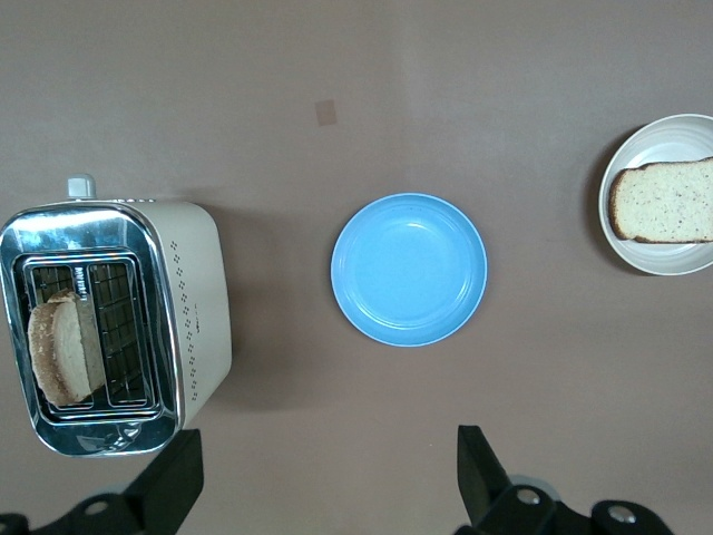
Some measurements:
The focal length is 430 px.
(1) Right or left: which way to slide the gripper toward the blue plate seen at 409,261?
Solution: right
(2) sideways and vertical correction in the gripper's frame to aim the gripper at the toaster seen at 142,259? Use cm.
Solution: 18.9 cm to the left, 5.4 cm up
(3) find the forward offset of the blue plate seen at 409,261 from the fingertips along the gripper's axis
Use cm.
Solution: 40.6 cm
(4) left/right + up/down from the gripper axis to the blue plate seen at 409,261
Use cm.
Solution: 7.4 cm to the right, 4.1 cm up
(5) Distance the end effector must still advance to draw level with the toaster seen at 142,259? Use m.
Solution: 0.233 m
